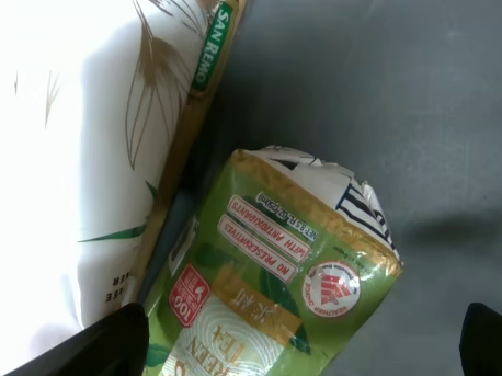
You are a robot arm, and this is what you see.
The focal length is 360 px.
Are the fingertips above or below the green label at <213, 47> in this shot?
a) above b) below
b
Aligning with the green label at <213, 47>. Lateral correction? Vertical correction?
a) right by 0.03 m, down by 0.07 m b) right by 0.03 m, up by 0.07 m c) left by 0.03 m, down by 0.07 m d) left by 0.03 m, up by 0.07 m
d
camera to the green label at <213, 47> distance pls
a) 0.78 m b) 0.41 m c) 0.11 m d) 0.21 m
c
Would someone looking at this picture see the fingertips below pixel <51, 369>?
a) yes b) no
b
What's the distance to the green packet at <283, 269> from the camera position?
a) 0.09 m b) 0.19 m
a
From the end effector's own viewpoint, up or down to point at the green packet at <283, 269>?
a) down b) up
b
